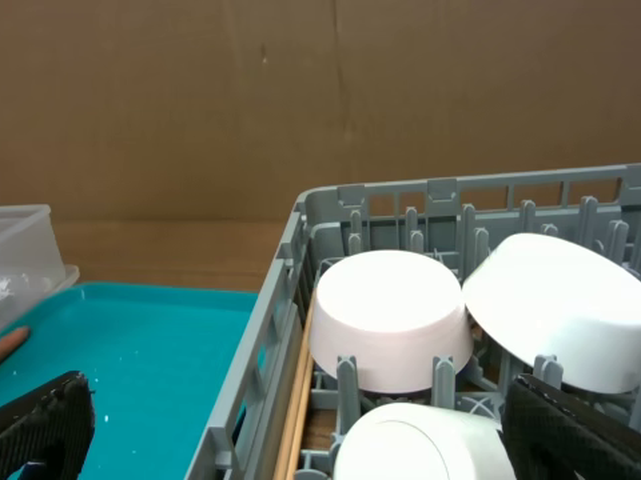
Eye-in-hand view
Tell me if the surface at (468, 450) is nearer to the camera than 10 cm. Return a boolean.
false
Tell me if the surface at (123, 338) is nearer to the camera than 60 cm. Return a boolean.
true
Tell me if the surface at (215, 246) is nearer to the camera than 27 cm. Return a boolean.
false
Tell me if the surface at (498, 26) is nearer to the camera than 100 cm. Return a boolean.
true
